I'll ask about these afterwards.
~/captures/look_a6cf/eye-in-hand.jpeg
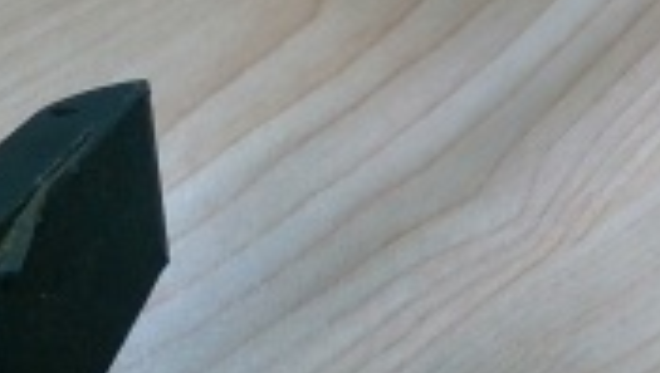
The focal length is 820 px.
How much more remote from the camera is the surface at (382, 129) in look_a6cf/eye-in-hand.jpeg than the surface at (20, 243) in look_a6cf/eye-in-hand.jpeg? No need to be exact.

about 0.14 metres

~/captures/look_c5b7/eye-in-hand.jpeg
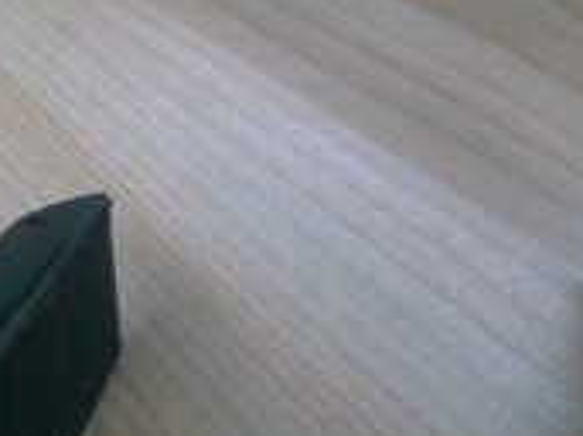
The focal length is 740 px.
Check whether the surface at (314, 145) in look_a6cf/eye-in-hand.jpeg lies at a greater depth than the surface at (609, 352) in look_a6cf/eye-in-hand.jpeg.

yes

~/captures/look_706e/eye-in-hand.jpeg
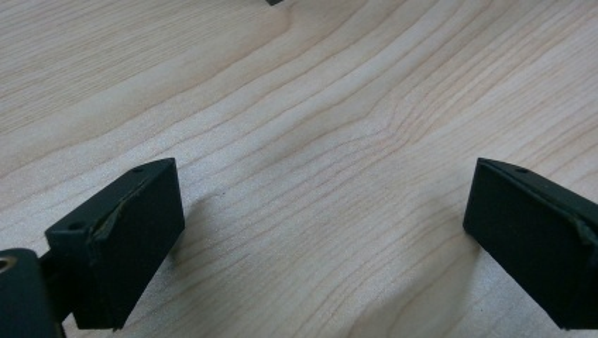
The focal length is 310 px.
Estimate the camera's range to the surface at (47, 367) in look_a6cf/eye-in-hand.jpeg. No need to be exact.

about 0.08 metres

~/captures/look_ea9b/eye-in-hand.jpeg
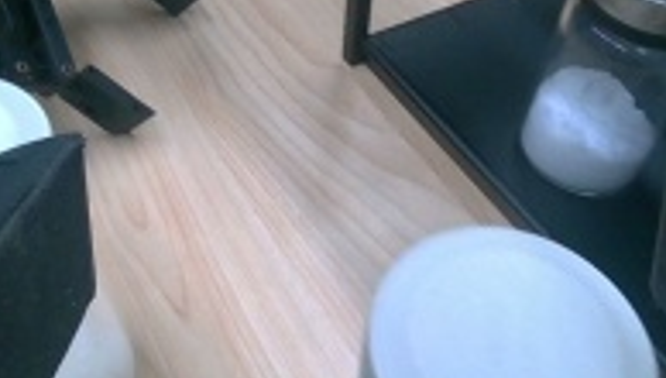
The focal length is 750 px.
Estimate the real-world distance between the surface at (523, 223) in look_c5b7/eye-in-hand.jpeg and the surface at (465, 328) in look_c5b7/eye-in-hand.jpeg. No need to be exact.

about 0.03 metres

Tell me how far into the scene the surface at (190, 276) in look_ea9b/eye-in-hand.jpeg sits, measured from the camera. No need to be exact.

about 0.29 metres

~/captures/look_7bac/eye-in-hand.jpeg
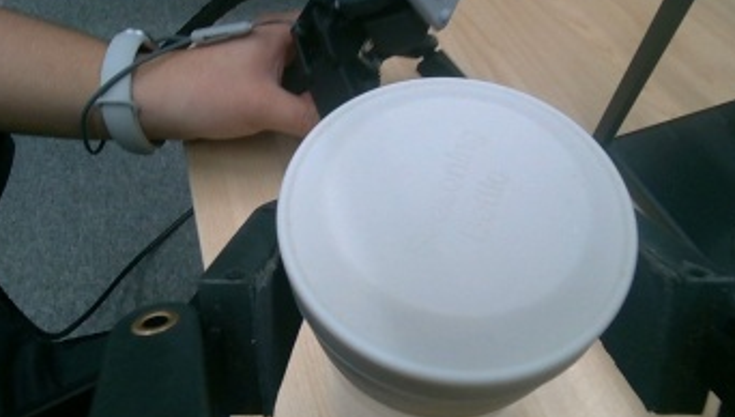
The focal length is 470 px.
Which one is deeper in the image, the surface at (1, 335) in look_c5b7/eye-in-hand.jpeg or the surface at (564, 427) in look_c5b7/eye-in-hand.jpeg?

the surface at (564, 427) in look_c5b7/eye-in-hand.jpeg

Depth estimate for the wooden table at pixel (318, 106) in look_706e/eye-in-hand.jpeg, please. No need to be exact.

about 0.13 metres

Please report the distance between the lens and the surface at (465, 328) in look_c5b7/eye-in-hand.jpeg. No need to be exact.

about 0.14 metres

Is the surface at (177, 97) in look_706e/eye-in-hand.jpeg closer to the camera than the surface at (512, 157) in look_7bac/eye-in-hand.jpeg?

no

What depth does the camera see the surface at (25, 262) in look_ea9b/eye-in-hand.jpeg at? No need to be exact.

about 0.08 metres

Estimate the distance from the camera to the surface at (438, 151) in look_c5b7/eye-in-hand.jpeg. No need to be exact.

about 0.16 metres

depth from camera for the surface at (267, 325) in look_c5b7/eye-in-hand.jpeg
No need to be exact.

about 0.15 metres

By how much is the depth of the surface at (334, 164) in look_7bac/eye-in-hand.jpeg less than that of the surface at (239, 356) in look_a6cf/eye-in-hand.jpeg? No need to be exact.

0.12 metres

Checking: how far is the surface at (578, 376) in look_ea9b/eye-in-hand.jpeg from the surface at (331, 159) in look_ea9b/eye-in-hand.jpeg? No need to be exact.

about 0.21 metres

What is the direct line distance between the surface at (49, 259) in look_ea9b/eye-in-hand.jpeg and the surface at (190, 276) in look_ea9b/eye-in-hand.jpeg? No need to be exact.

about 0.21 metres

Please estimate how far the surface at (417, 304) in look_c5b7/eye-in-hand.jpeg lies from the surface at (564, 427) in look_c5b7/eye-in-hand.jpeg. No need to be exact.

about 0.03 metres

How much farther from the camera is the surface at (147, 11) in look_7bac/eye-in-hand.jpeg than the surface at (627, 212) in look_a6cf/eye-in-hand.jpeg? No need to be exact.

1.11 metres

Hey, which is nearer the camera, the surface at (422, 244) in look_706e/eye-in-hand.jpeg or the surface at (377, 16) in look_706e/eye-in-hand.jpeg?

the surface at (422, 244) in look_706e/eye-in-hand.jpeg

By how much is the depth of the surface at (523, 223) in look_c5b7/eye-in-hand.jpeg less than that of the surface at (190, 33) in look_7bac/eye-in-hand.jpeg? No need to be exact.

0.13 metres

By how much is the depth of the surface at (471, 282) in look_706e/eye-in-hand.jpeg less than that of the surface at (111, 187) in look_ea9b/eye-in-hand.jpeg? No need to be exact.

0.21 metres

